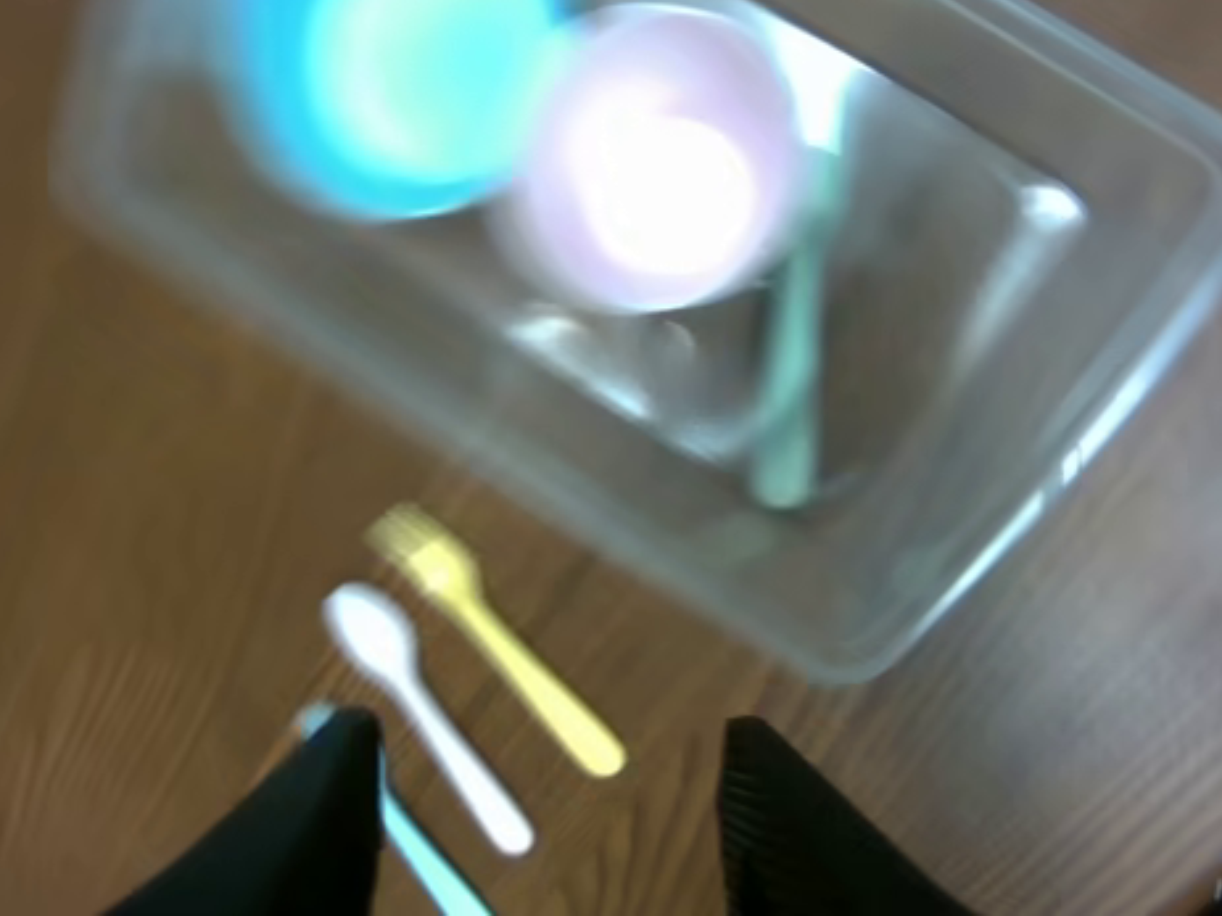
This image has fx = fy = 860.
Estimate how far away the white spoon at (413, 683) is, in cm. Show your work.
Physical size ~ 15.6 cm
Opposite edges: (338, 588), (532, 835)
Size in pixels = sqrt((532 - 338)**2 + (835 - 588)**2) = 314 px
Distance = focal length * physical size / size in pixels = 860 * 15.6 / 314 = 42.7 cm
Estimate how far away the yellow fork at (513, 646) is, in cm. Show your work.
Physical size ~ 16.1 cm
Opposite edges: (389, 514), (624, 764)
Size in pixels = sqrt((624 - 389)**2 + (764 - 514)**2) = 343 px
Distance = focal length * physical size / size in pixels = 860 * 16.1 / 343 = 40.4 cm
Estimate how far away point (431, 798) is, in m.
0.437
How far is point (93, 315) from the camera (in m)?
0.416
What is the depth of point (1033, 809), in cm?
36.2
